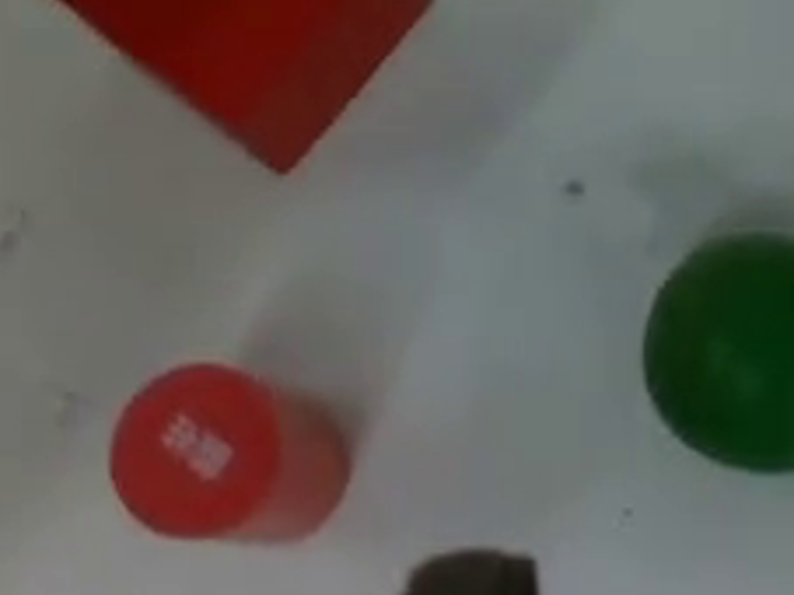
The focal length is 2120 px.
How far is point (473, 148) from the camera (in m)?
0.426
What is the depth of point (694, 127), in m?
0.425
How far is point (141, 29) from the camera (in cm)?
38.5
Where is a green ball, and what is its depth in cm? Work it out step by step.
Location: (764, 337)
Endpoints: (766, 236), (766, 470)
Span in pixels = 470 − 236 = 234 px
Real span ≈ 4.2 cm
Depth = focal length × real span ÷ span in pixels = 2120 × 4.2 ÷ 234 = 38.1 cm
